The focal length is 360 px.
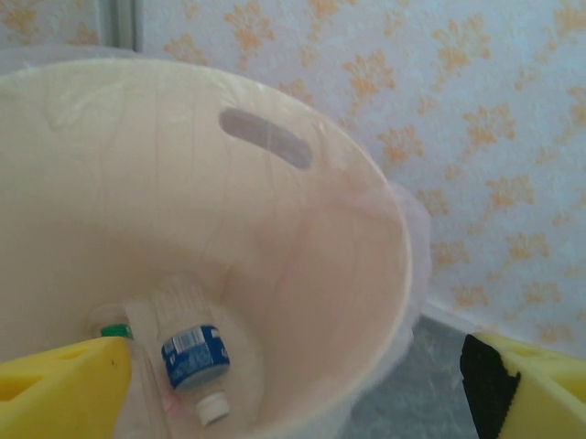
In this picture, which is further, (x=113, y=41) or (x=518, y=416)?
(x=113, y=41)

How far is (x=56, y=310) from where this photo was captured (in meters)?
0.333

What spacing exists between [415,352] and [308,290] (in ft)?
0.875

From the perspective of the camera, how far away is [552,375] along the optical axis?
6.7cm

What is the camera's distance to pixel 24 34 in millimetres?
327

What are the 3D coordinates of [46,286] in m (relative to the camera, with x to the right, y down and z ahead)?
(-0.208, 0.057, 0.307)

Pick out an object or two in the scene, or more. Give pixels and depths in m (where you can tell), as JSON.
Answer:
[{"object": "green-capped bottle", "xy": [114, 330]}, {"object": "bin", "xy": [302, 238], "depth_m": 0.326}]

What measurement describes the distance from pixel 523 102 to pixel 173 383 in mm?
462

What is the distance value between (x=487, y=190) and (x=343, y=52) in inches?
9.50

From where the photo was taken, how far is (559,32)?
322 mm

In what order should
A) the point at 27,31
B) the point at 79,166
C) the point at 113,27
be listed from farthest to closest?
the point at 113,27 → the point at 27,31 → the point at 79,166

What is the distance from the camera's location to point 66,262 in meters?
0.317

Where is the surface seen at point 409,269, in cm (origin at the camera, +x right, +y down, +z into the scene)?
(6.4, 2.6, 19.0)

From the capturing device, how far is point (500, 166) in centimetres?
41.7

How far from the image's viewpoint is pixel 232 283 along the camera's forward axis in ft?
1.423

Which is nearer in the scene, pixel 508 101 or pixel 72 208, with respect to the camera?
pixel 72 208

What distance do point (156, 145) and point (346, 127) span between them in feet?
0.764

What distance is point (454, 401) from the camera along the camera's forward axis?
47.3 cm
